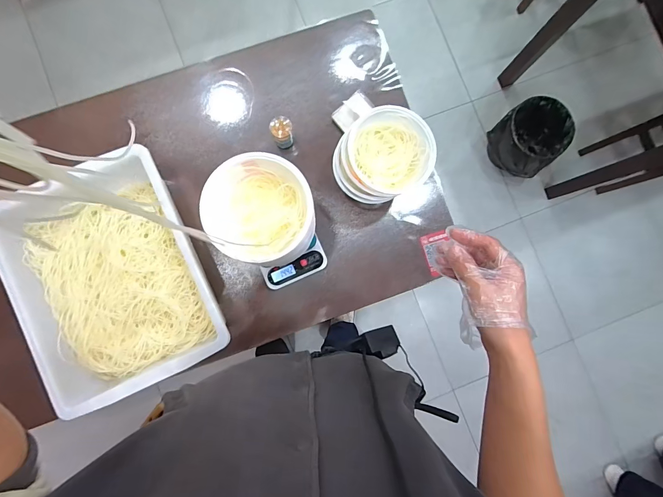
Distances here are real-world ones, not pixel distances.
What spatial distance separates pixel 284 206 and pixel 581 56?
6.256 ft

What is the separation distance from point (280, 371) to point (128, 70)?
64.10 inches

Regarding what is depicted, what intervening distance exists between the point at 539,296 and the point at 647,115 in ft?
3.158

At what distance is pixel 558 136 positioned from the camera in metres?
1.351

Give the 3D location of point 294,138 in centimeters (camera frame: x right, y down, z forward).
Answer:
(-8.7, -26.0, 79.8)

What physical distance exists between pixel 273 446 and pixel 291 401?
0.088 metres

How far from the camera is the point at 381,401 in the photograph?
435mm

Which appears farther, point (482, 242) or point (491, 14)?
point (491, 14)

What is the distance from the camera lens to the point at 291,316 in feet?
2.628

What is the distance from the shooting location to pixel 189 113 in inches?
31.27

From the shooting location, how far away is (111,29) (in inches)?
56.09

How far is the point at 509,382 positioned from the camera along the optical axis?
373mm

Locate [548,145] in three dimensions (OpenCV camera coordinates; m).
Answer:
(0.895, -0.423, 1.386)

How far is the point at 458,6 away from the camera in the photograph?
1.611 meters

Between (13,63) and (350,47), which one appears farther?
(13,63)

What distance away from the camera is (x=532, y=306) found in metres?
1.534

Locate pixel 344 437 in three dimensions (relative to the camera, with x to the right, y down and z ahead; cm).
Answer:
(1.4, 20.4, 36.1)

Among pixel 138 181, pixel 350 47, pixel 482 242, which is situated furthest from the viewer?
pixel 350 47

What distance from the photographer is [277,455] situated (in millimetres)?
327

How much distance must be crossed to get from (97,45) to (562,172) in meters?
2.172

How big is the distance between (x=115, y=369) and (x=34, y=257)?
10.89 inches

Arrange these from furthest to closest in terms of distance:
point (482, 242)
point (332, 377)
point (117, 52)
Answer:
point (117, 52) > point (332, 377) > point (482, 242)

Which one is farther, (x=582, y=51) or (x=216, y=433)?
(x=582, y=51)
